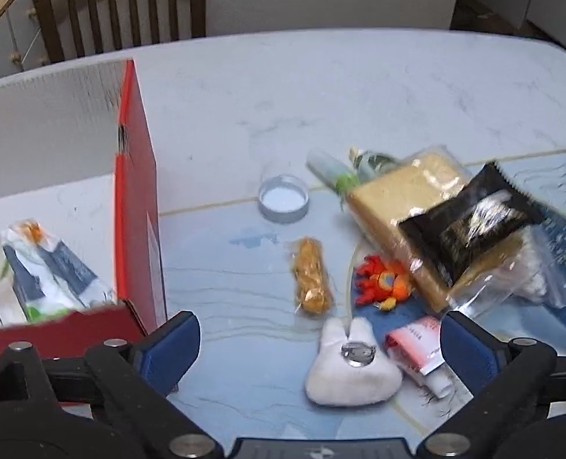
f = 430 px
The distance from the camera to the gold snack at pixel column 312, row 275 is 28 centimetres.
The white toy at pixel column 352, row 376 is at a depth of 23 centimetres.
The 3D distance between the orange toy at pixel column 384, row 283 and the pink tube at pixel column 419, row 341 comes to 5 centimetres.
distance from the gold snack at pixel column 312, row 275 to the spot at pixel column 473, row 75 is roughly 39 centimetres
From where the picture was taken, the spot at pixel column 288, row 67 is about 49 centimetres away.
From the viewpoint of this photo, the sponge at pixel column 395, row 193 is 30 centimetres away.
